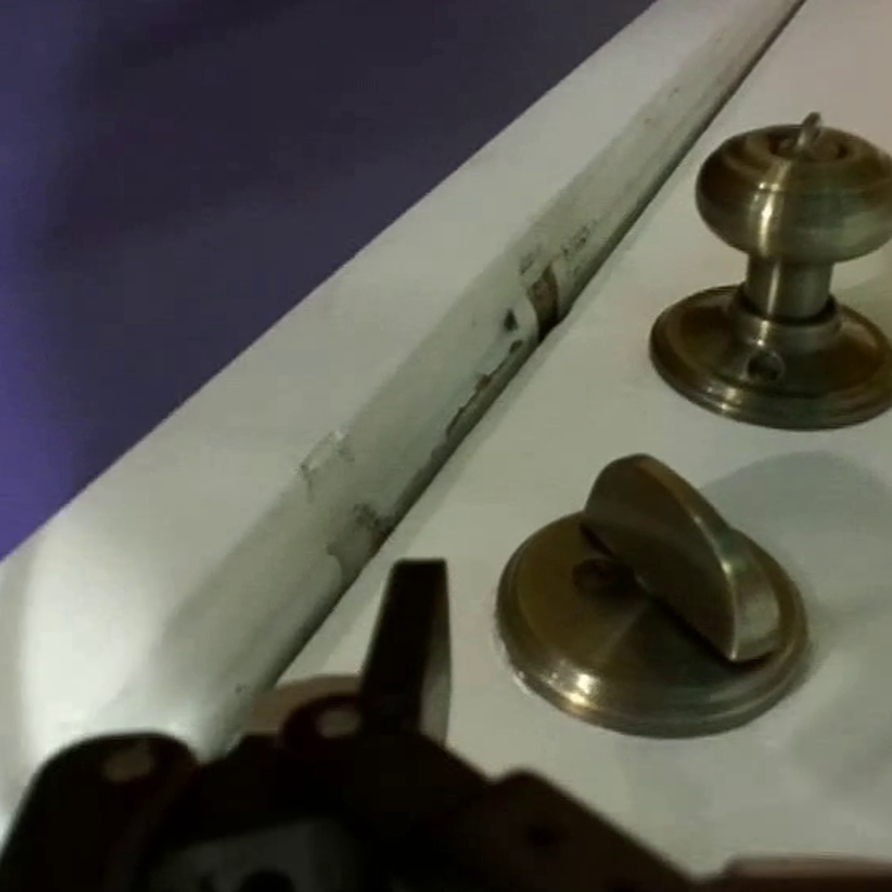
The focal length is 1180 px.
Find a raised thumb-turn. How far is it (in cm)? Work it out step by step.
Pixel: (685, 555)
Edges: (598, 477), (789, 644)
Apparent size = √((789 − 598)² + (644 − 477)²) = 254 px
Actual size ≈ 4.9 cm
Depth = focal length × actual size ÷ apparent size = 1180 × 4.9 ÷ 254 = 22.8 cm
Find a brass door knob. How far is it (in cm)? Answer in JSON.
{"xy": [799, 202], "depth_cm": 28.1}
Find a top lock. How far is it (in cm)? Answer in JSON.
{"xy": [600, 650], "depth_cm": 22.0}
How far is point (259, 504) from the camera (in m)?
0.229
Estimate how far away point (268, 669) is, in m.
0.224
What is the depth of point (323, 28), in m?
0.531
